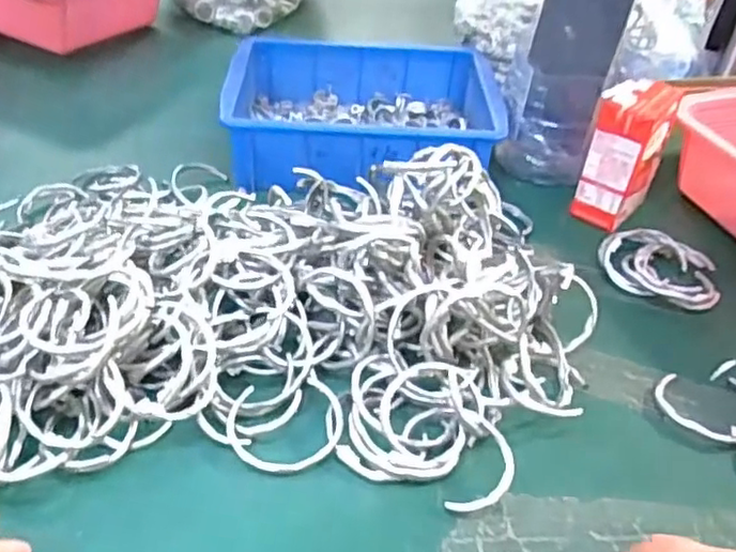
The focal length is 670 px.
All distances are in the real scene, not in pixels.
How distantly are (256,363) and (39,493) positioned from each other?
145mm

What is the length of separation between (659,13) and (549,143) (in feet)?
0.83

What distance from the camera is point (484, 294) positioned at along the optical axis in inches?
15.73

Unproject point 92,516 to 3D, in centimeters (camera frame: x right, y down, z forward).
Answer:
(-14.8, 12.9, 35.0)

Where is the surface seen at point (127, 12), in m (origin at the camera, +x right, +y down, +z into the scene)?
(-0.291, -0.320, 0.792)

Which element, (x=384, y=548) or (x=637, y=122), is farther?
(x=637, y=122)

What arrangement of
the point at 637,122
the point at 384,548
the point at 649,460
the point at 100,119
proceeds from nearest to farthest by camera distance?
the point at 384,548 < the point at 649,460 < the point at 637,122 < the point at 100,119

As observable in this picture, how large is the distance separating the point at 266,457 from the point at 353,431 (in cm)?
5.3

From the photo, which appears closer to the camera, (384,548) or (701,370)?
(384,548)

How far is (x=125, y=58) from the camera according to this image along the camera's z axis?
79.8 cm

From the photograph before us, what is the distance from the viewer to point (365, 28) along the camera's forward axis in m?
0.96

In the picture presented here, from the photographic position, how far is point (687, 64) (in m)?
0.73

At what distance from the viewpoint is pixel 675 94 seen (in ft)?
1.74

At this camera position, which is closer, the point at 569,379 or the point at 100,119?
the point at 569,379

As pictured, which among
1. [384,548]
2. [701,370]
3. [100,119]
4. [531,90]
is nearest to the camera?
[384,548]

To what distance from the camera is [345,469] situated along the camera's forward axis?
386mm

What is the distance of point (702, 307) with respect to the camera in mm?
514

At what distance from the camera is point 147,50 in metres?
0.82

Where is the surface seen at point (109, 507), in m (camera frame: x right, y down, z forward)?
(-0.140, 0.126, 0.354)

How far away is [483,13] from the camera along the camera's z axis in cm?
67.9

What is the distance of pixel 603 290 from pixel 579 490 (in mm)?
179

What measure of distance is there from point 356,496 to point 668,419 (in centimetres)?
20.5

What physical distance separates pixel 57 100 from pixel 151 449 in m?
0.49
